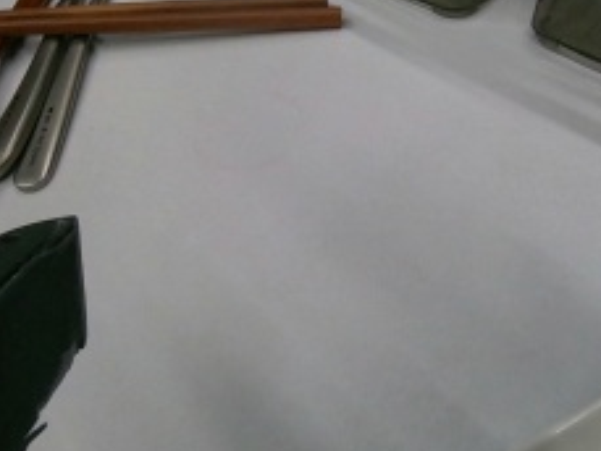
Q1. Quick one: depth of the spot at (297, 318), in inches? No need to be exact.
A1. 6 inches

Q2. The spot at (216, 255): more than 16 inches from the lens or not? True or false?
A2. False

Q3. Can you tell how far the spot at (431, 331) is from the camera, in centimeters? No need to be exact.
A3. 14 centimeters

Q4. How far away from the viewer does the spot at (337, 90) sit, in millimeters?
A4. 203 millimeters

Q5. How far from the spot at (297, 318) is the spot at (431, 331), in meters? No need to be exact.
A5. 0.03 meters

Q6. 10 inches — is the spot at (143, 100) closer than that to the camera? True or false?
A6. True

